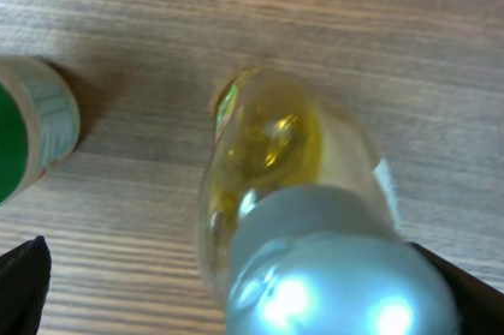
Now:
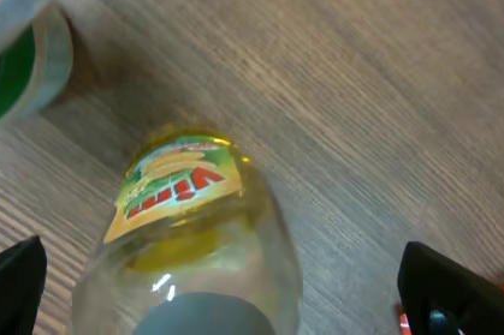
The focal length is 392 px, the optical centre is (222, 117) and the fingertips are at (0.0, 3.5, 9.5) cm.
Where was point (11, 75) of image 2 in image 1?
[2, 130]
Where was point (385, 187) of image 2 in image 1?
[426, 26]
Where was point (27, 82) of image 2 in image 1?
[25, 131]
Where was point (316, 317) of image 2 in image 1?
[432, 190]
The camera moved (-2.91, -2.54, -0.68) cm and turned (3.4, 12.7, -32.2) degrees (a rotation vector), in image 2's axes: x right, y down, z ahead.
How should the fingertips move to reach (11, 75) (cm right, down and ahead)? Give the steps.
In image 1: (2, 130)
Lens distortion: small
With the camera's turn undone = (2, 130) rotated by (-3.4, -12.7, 32.2) degrees = (-98, -9)
Disparity in x = -98 - 11 = -109 px
Pixels from centre = -98 - 222 = -320 px
Depth = (focal length · move right - pixels from centre · move ahead) / disparity = (392 · (-2.91) - (-320) · (-0.68)) / (-109) = (-1140.72 - 217.6) / (-109) = -1358.32 / (-109) = 12.5 cm
Right of the camera = (x - centre x) · depth / focal length = (11 - 222) · 12.5 / 392 = -6.7 cm
Down from the camera = (y - centre y) · depth / focal length = (75 - 117) · 12.5 / 392 = -1.3 cm
Offset = (right, down, depth) - fingertips = (-6.7, -1.3, 12.5) - (0.0, 3.5, 9.5) = (-6.7, -4.8, 3.0) cm
Between the fingers? no
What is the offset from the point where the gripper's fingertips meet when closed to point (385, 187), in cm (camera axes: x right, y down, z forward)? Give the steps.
In image 1: (426, 26)
Lens distortion: small
With the camera's turn undone = (426, 26) rotated by (-3.4, -12.7, 32.2) degrees = (338, 145)
Disparity in x = 338 - 385 = -47 px
Pixels from centre = 338 - 222 = 116 px
Depth = (focal length · move right - pixels from centre · move ahead) / disparity = (392 · (-2.91) - 116 · (-0.68)) / (-47) = (-1140.72 - (-78.88)) / (-47) = -1061.84 / (-47) = 22.6 cm
Right of the camera = (x - centre x) · depth / focal length = (385 - 222) · 22.6 / 392 = 9.4 cm
Down from the camera = (y - centre y) · depth / focal length = (187 - 117) · 22.6 / 392 = 4.0 cm
Offset = (right, down, depth) - fingertips = (9.4, 4.0, 22.6) - (0.0, 3.5, 9.5) = (9.4, 0.5, 13.1) cm
Between the fingers? no
